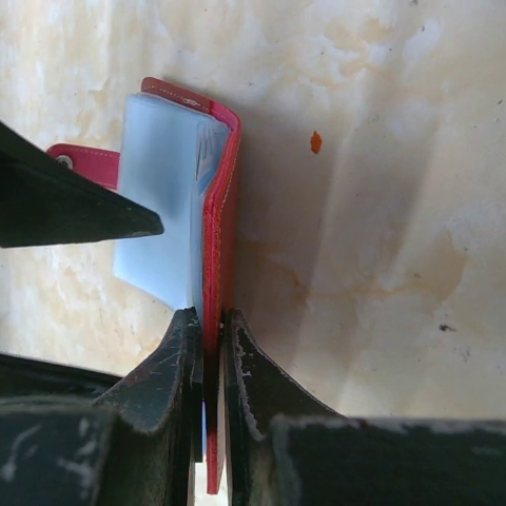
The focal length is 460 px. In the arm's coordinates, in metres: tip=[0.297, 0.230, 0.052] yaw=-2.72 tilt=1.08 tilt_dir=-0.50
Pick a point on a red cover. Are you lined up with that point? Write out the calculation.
Red cover: pixel (91, 160)
Where the gripper would land if it went straight down: (292, 303)
Offset right in the picture ≈ -0.121 m
Offset up in the picture ≈ 0.062 m
Picture right, in the arm's axes = (cos(yaw), sin(yaw)) = (cos(-2.72), sin(-2.72)) = (-0.912, -0.409)
Picture up, in the arm's axes = (-sin(yaw), cos(yaw)) = (0.409, -0.912)
Move = offset right × picture right + offset up × picture up = -0.121 × (-0.912, -0.409) + 0.062 × (0.409, -0.912) = (0.136, -0.007) m
New position = tip + move = (0.297, 0.230) + (0.136, -0.007) = (0.433, 0.223) m
Length of the move = √(0.136² + (-0.007)²) = 0.136 m
Lined up (within 0.02 m)? 0.136 ≥ 0.02, so no
